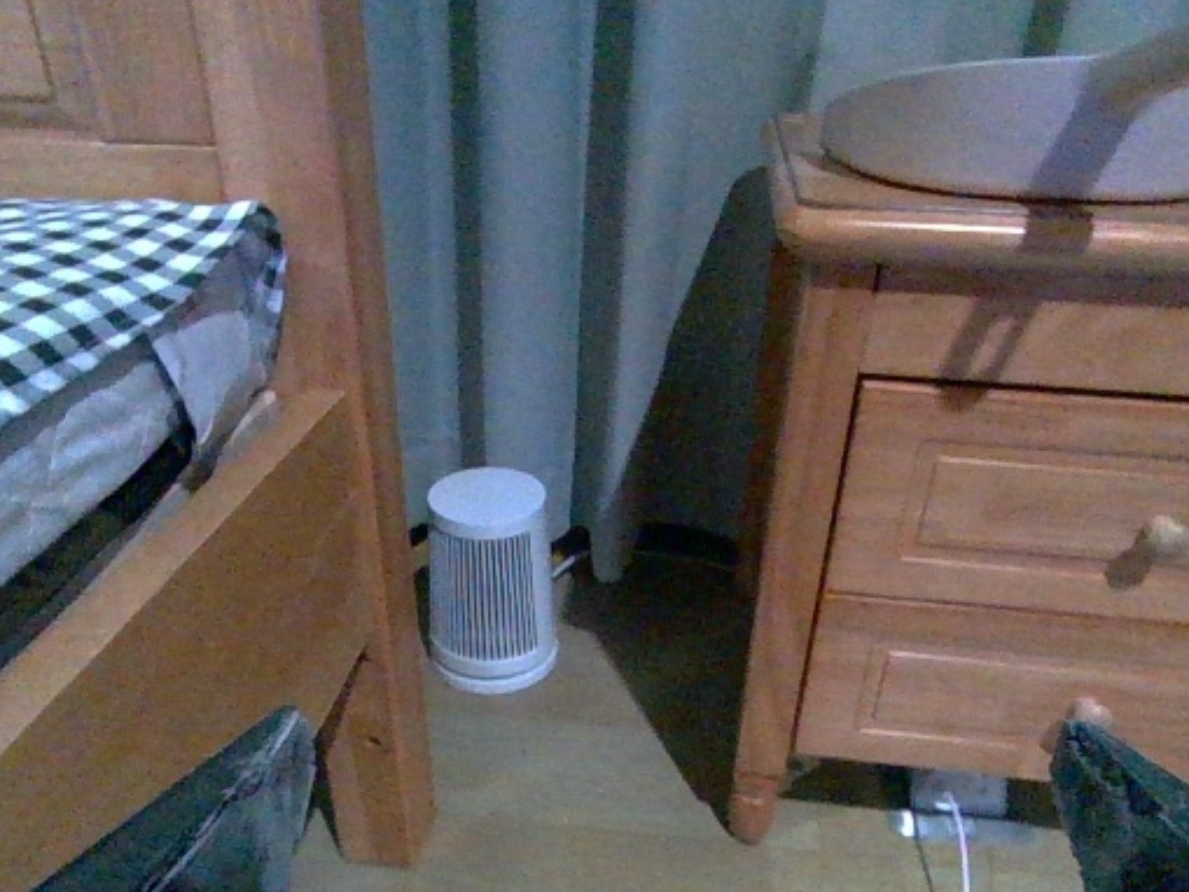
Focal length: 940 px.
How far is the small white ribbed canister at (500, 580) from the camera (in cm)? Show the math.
Real size ≈ 11.4 cm
Edge pixels: (428, 580), (550, 580)
Apparent size = 550 − 428 = 122 px
Distance = focal length × real size / apparent size = 940 × 11.4 / 122 = 87.8 cm
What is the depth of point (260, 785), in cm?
8.8
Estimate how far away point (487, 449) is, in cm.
95.2
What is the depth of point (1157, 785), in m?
0.086
